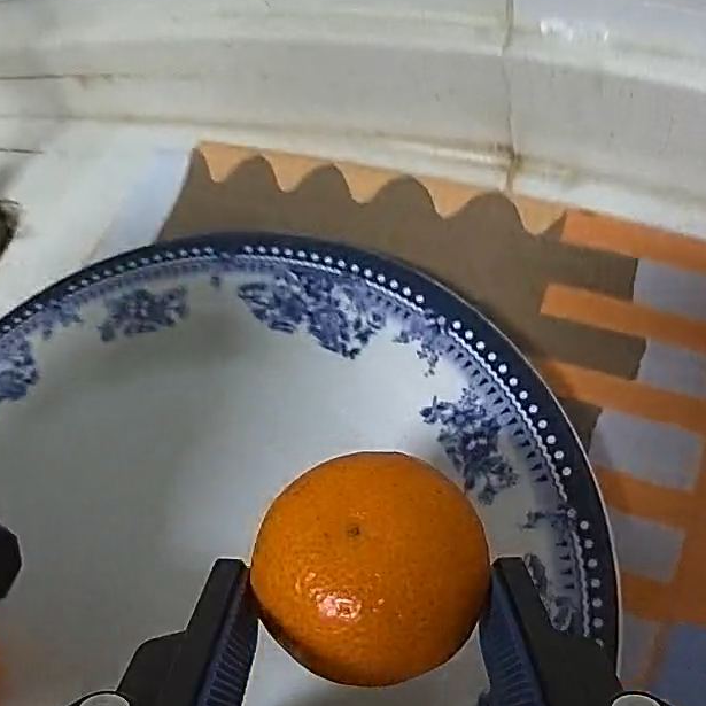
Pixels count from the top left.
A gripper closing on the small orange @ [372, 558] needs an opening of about 1.5in.
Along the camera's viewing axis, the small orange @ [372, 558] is 4.1in out.
